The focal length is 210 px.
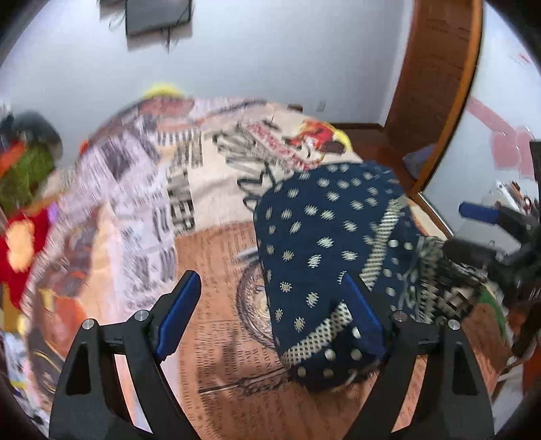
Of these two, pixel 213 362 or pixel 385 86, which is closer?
pixel 213 362

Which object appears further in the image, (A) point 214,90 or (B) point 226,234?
(A) point 214,90

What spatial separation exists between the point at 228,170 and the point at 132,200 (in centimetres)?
19.0

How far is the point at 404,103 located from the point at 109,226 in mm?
2327

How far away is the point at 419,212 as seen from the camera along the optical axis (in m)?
0.34

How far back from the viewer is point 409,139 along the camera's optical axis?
161.2 centimetres

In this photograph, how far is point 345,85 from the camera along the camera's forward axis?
1496 millimetres

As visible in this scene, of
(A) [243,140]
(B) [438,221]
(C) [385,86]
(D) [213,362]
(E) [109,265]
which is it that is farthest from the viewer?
(C) [385,86]

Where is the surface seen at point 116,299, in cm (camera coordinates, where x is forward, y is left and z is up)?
(25.2, 25.3, -13.3)

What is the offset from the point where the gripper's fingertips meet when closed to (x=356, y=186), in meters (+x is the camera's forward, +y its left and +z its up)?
(0.056, -0.082, 0.065)

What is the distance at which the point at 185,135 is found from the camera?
51.6 cm

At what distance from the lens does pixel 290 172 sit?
374 millimetres

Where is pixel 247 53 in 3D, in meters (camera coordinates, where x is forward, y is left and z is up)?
(1.066, 0.161, 1.098)

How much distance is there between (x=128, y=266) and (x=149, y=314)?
0.988 feet

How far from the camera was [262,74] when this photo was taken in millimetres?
1227

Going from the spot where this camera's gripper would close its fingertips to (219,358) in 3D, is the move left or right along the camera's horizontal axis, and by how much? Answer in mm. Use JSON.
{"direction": "left", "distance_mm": 57}

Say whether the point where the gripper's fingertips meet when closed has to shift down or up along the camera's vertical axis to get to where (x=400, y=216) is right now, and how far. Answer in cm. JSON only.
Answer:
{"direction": "up", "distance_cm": 3.6}

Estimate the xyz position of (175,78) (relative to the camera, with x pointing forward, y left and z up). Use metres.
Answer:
(1.013, 0.617, 0.898)

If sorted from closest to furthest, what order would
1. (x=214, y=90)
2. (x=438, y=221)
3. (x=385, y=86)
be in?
1. (x=438, y=221)
2. (x=214, y=90)
3. (x=385, y=86)

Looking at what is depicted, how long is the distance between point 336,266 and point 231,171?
265mm

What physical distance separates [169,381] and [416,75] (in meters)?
2.37

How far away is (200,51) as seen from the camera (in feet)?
3.08

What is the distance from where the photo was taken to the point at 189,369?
0.570 ft

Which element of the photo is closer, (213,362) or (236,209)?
(213,362)

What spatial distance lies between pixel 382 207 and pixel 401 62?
7.323ft

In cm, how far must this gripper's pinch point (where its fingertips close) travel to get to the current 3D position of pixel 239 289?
14.1

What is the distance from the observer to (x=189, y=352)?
7.48 inches
